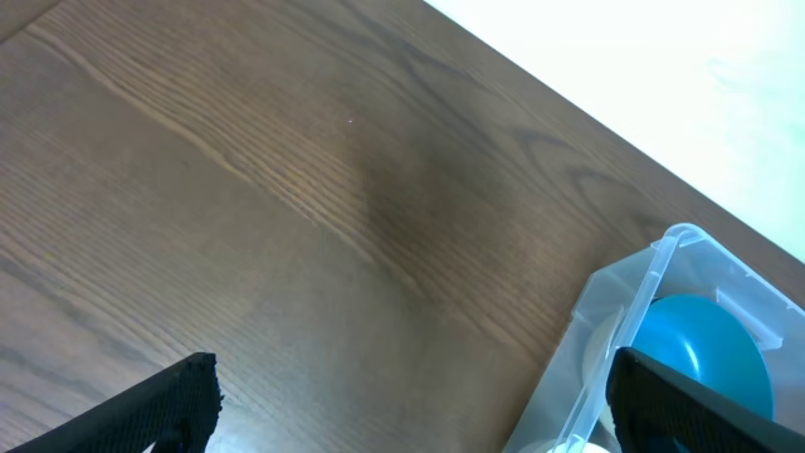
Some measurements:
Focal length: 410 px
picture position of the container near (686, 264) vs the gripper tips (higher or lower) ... higher
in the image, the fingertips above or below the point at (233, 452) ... above
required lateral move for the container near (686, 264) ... right
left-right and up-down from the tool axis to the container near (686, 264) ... right: 11.1 inches, then down: 5.5 inches
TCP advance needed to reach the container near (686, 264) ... 11.0 inches
